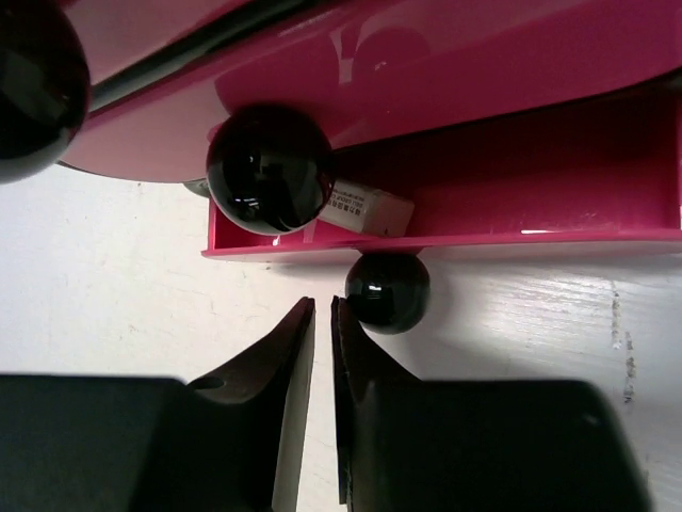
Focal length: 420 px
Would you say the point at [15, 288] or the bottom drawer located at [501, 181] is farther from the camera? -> point at [15, 288]
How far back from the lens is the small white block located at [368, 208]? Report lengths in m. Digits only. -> 0.143
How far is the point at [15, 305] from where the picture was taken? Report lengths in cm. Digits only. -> 44.8
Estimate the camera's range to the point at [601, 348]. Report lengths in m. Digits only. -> 0.139
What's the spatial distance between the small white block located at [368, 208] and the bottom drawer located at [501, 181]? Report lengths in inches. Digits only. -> 1.9
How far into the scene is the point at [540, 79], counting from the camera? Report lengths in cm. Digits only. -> 7.9
